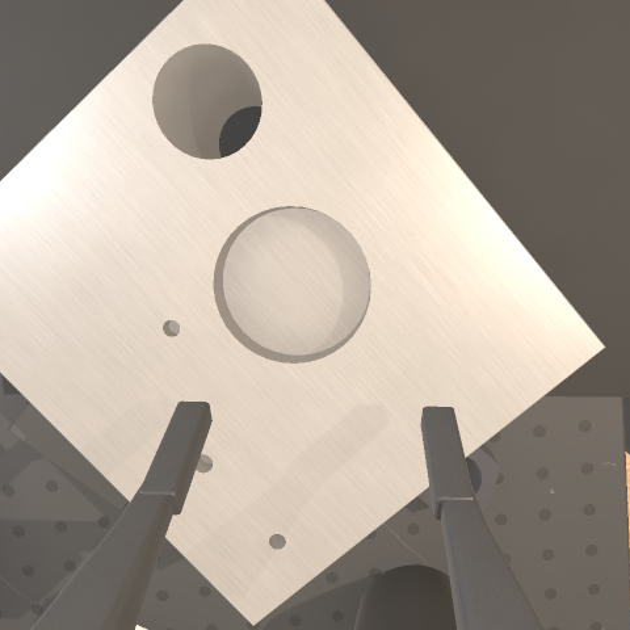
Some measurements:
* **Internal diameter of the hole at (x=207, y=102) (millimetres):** 36
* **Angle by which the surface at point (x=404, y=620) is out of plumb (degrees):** 4
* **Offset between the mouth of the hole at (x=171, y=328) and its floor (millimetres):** 6
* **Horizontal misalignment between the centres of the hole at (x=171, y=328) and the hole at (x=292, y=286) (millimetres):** 45
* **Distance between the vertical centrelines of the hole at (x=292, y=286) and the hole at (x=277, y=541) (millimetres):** 95
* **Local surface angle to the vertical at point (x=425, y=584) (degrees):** 8
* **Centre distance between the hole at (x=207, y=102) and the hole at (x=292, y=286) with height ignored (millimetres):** 65
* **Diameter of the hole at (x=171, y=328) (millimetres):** 6
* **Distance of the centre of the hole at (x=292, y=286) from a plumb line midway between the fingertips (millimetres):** 38
